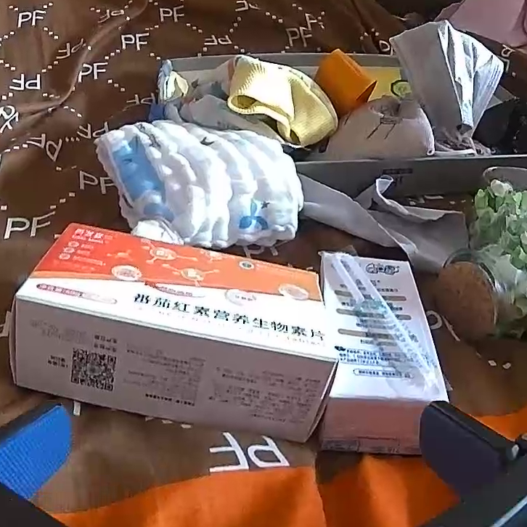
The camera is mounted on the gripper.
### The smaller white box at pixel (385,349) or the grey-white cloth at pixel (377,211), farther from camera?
The grey-white cloth.

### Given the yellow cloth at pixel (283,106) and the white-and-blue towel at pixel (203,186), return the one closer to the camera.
The white-and-blue towel.

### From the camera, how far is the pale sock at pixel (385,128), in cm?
~37.9 cm.

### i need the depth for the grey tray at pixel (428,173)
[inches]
~15.4 in.

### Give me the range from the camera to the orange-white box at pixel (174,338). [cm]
~20.2 cm.

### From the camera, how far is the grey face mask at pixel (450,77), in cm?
~39.7 cm.

